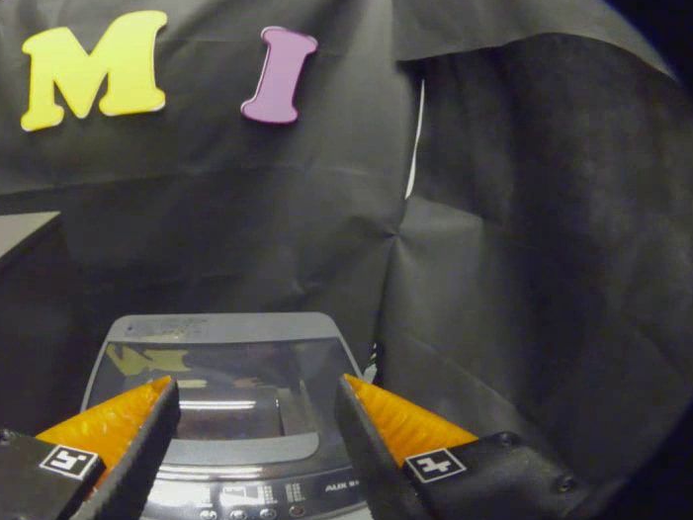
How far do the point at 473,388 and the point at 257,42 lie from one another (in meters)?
1.02

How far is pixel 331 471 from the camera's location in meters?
0.28

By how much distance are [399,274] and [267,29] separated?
2.490 feet

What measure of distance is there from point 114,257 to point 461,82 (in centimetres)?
96.8

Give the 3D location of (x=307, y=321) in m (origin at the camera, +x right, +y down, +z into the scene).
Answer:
(-0.056, 0.108, 0.476)

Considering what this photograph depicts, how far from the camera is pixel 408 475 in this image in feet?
0.24

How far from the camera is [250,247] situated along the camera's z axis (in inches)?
32.48

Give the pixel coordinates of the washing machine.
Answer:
(227, 393)

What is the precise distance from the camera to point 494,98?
19.48 inches

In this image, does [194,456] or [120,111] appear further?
[120,111]

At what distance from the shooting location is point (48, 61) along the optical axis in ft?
1.00

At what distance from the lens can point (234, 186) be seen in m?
0.72

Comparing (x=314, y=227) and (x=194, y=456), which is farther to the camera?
(x=314, y=227)

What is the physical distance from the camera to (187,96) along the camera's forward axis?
21.40 inches

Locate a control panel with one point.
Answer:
(257, 497)

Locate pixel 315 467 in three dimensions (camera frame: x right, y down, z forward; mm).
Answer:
(-15, 259, 277)

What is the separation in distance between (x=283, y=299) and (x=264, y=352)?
1.639ft

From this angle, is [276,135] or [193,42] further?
[276,135]

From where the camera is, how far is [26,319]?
0.22 meters
